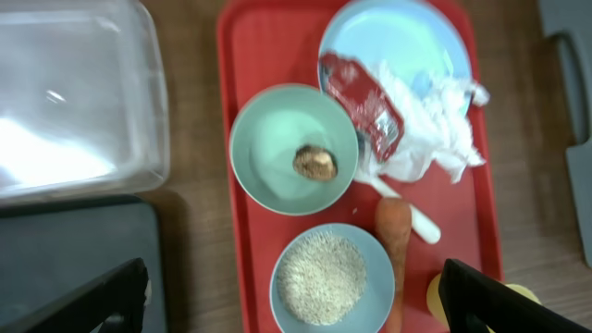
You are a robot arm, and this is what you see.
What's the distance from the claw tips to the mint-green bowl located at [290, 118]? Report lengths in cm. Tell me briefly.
Estimated at 23.5 centimeters.
